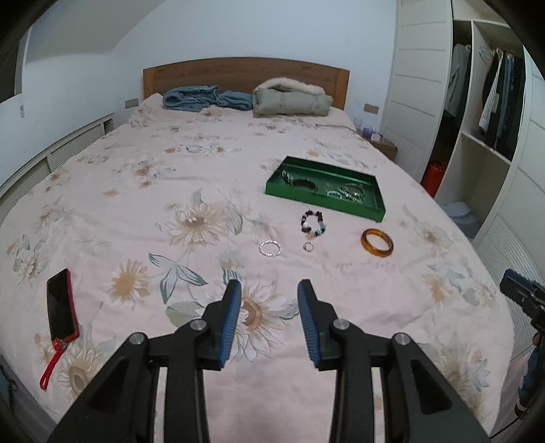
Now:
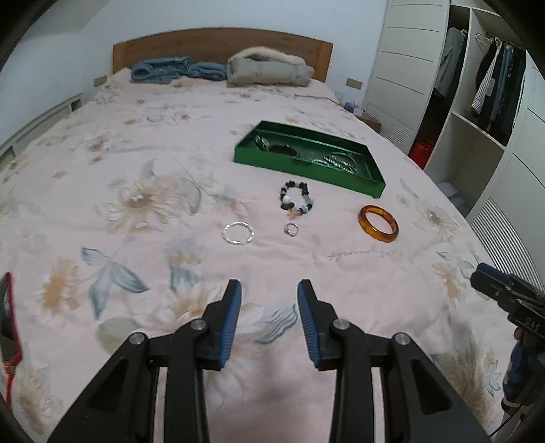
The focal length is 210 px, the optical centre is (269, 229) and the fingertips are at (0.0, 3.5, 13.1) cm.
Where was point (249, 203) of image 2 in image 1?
[278, 227]
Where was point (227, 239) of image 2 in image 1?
[262, 252]
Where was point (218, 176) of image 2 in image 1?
[254, 206]
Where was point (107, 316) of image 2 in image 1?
[174, 301]
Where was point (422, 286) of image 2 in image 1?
[409, 290]
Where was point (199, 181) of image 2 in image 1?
[240, 209]
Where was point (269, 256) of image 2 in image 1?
[292, 265]
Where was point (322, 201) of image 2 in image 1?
[333, 226]
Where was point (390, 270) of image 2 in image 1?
[381, 278]
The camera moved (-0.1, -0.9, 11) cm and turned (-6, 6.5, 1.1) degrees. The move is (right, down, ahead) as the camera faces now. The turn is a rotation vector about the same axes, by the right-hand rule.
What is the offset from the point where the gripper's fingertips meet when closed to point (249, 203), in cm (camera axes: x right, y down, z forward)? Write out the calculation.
In image 1: (278, 227)
Lens distortion: small
Without the rotation = (278, 227) rotated by (6, -6.5, -1.1) degrees = (254, 205)
Shift in x = 254 − 249 = 5 px, too small to triangulate
Depth by eye ≈ 30.2 cm
Right of the camera = (x − centre x) × depth / focal length = (249 − 269) × 30.2 / 210 = -2.9 cm
Down from the camera = (y − centre y) × depth / focal length = (203 − 229) × 30.2 / 210 = -3.7 cm
From the fingertips = (right, down, depth) − fingertips = (-2.9, -3.7, 30.2) − (0.0, 3.5, 13.1) = (-2.9, -7.2, 17.1) cm
If I closed now, would that point be between the fingertips? no
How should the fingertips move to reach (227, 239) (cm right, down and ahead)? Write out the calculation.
In image 1: (262, 252)
Lens distortion: too large to triangulate
Depth by eye ≈ 25.1 cm
Right of the camera ≈ -5.2 cm
Down from the camera ≈ 1.2 cm
From the fingertips = (right, down, depth) − fingertips = (-5.2, 1.2, 25.1) − (0.0, 3.5, 13.1) = (-5.2, -2.3, 12.0) cm
If I closed now, would that point be between the fingertips? no
